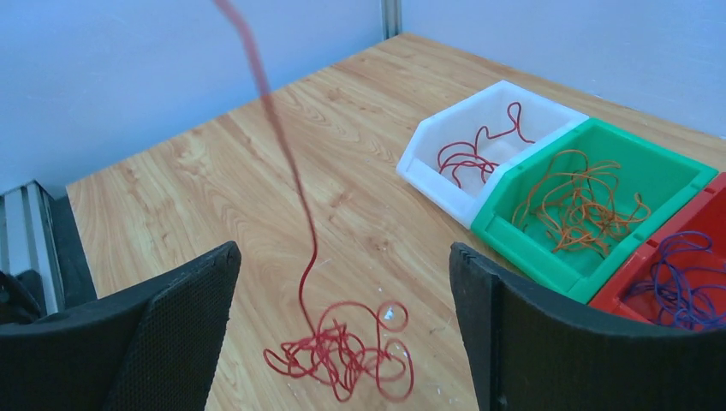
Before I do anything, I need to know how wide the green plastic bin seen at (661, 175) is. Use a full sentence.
The real width of the green plastic bin seen at (661, 175) is roughly 12.6 centimeters.
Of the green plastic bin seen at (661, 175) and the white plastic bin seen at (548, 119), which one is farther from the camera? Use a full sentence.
Of the white plastic bin seen at (548, 119) and the green plastic bin seen at (661, 175), the more remote from the camera is the white plastic bin.
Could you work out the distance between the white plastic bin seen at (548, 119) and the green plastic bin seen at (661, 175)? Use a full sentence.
The estimated distance from the green plastic bin seen at (661, 175) to the white plastic bin seen at (548, 119) is 12.7 centimeters.
